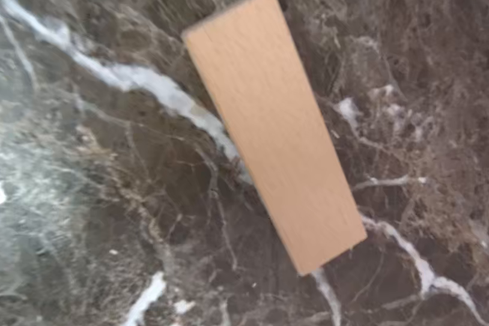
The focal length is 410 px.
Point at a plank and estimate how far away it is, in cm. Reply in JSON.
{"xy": [241, 45], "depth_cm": 11.8}
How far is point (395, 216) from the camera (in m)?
0.169
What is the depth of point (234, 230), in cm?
15.2
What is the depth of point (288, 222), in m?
0.140
